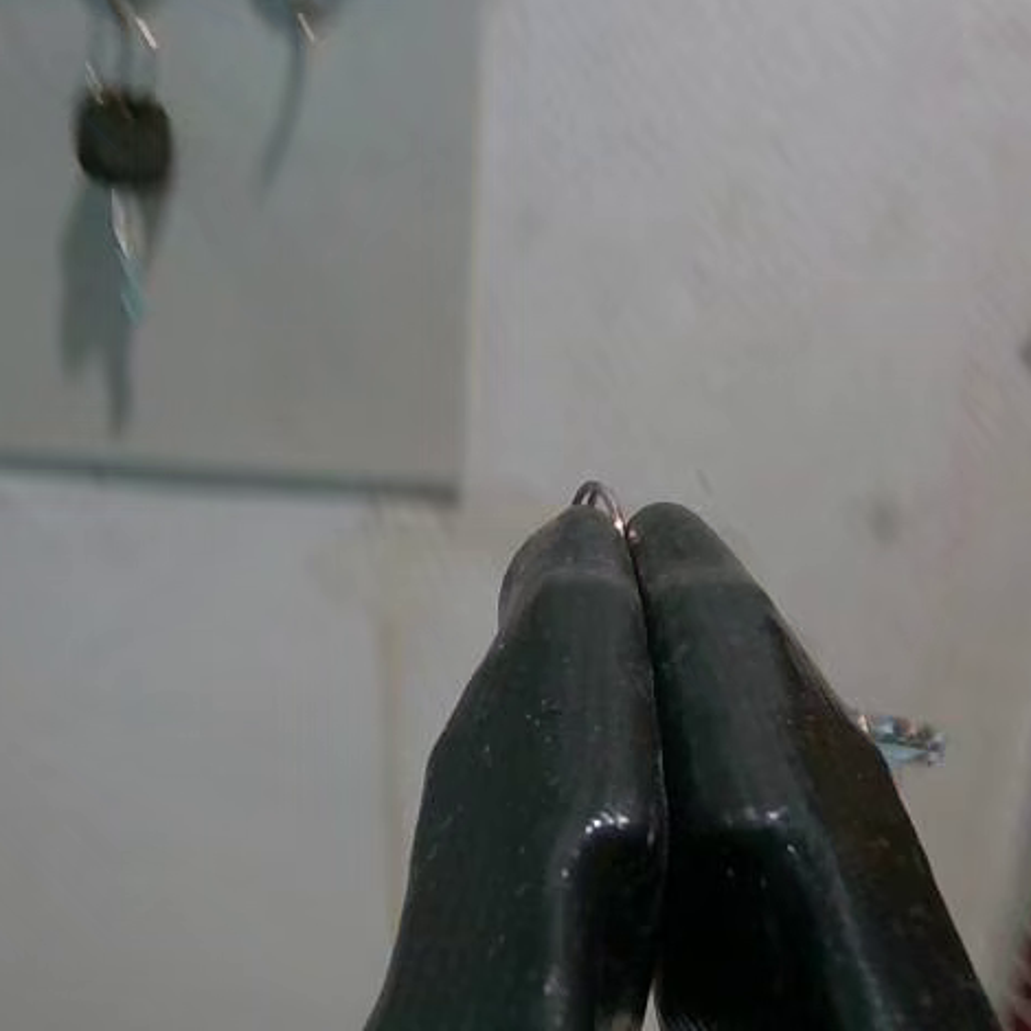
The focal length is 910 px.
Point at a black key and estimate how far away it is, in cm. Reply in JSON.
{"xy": [126, 126], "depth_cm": 32.4}
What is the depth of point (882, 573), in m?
0.380
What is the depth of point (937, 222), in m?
0.338
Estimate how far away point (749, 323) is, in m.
0.351
